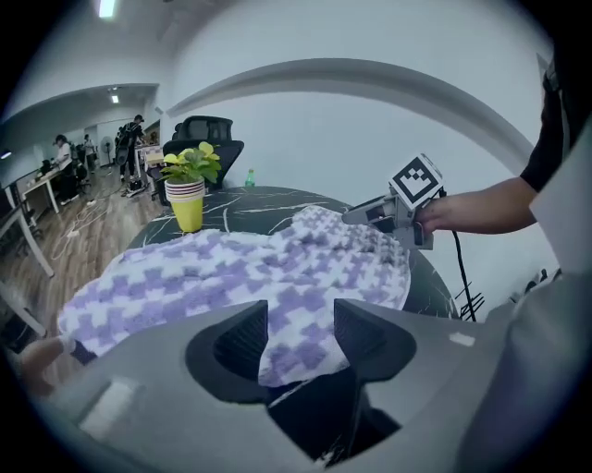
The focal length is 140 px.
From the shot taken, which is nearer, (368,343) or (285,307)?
(368,343)

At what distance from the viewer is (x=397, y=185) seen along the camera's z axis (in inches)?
7.27

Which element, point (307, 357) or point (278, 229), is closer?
point (307, 357)

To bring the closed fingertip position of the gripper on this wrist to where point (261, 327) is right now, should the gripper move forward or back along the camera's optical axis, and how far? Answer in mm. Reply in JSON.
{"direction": "back", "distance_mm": 27}

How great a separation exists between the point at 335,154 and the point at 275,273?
2.836 feet

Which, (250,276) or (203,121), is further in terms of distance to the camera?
(203,121)

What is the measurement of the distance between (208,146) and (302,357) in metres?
0.364

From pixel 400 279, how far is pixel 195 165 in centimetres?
46.1

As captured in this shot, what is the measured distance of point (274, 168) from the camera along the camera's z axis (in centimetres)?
107.8

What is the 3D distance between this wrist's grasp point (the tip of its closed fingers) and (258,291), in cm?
8.9

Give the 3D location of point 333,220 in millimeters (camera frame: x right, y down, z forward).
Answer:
(104, -36, 408)

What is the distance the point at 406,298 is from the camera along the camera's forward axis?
0.220 metres

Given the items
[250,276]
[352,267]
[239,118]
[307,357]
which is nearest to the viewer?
[307,357]

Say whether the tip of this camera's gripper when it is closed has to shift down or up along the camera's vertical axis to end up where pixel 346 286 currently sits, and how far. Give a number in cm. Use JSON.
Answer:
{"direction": "down", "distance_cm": 3.6}

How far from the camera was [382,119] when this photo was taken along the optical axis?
0.588m

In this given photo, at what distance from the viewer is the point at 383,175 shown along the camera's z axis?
714mm

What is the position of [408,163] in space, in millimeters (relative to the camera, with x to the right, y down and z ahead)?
(164, -102, 165)

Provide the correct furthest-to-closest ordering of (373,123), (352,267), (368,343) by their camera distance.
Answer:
1. (373,123)
2. (352,267)
3. (368,343)

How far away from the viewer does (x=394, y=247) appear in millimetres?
357

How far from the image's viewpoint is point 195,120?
0.522m

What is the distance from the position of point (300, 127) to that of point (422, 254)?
1.020 metres

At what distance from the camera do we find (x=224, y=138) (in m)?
0.708

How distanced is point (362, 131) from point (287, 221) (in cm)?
75.4

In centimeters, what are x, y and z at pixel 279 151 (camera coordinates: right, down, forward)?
(-14.4, -63.3, 99.3)

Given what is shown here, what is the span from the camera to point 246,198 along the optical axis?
1.470ft

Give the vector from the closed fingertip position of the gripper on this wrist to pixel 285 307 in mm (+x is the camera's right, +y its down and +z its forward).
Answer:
(-25, 42, 55)

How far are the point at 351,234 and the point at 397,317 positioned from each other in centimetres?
31.8
